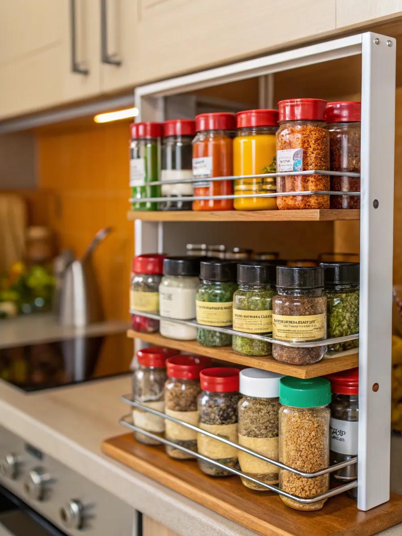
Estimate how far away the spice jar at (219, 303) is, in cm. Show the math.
Edge pixels: (219, 259), (211, 347)
Actual size ≈ 12.0 cm
Size in the image = √((219 - 211)² + (347 - 259)²) = 88 px
Focal length ≈ 640 px
Depth = focal length · actual size / size in the image = 640 · 12.0 / 88 = 87.3 cm
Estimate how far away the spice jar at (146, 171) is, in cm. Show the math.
Edge pixels: (146, 122), (143, 210)
Actual size ≈ 14.0 cm
Size in the image = √((146 - 143)² + (210 - 122)²) = 88 px
Depth = focal length · actual size / size in the image = 640 · 14.0 / 88 = 101.8 cm
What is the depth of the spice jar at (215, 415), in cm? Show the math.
Edge pixels: (219, 367), (217, 476)
Actual size ≈ 14.8 cm
Size in the image = √((219 - 217)² + (476 - 367)²) = 109 px
Depth = focal length · actual size / size in the image = 640 · 14.8 / 109 = 86.9 cm
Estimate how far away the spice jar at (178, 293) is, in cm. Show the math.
Edge pixels: (181, 256), (176, 339)
Actual size ≈ 12.1 cm
Size in the image = √((181 - 176)² + (339 - 256)²) = 83 px
Depth = focal length · actual size / size in the image = 640 · 12.1 / 83 = 93.3 cm
